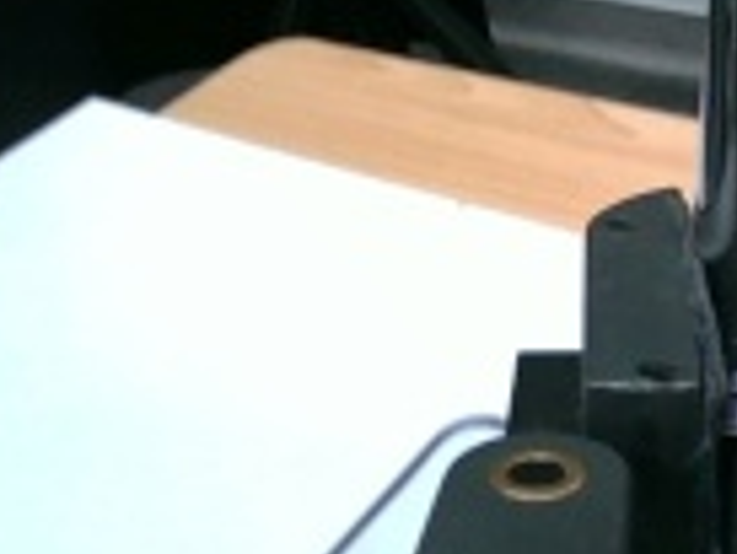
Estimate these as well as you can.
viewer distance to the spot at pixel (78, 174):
47.2 cm
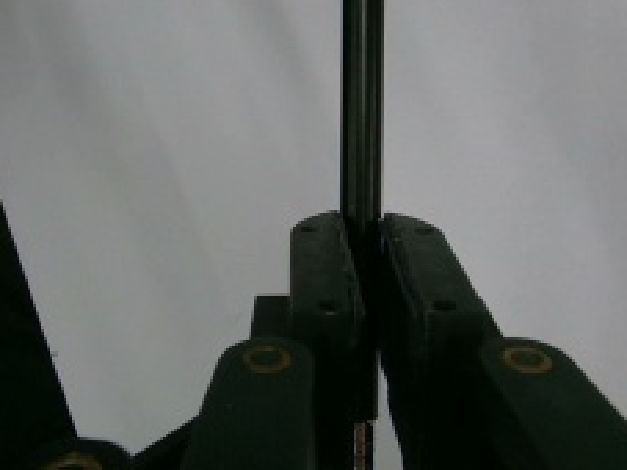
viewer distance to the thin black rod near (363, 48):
8.5 cm
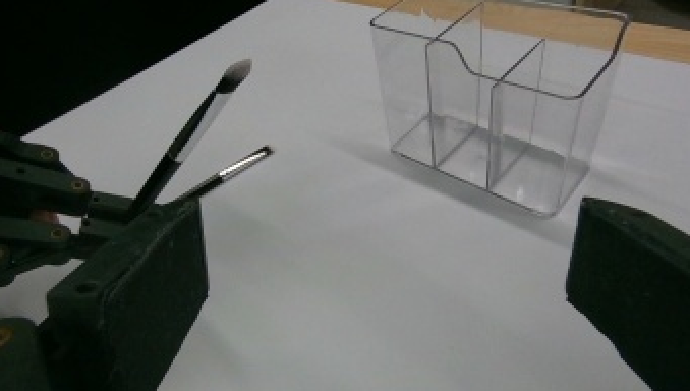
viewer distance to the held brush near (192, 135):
16.1 cm
